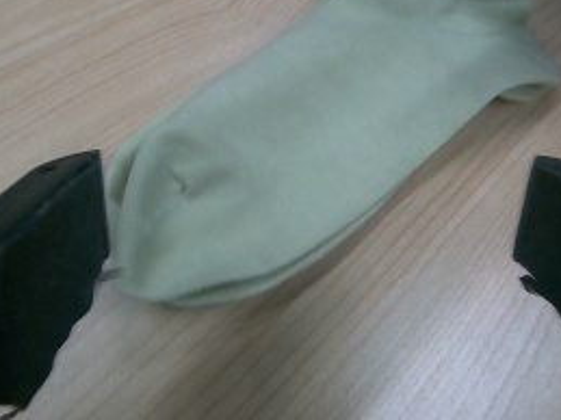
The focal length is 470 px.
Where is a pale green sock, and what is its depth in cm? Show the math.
Position in the image: (263, 167)
Opposite edges: (260, 54), (375, 209)
Apparent size = sqrt((375 - 260)**2 + (209 - 54)**2) = 193 px
Physical size ~ 7.1 cm
Depth = focal length * physical size / apparent size = 470 * 7.1 / 193 = 17.3 cm
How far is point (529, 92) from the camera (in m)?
0.19
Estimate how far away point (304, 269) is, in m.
0.15
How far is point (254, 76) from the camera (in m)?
0.17
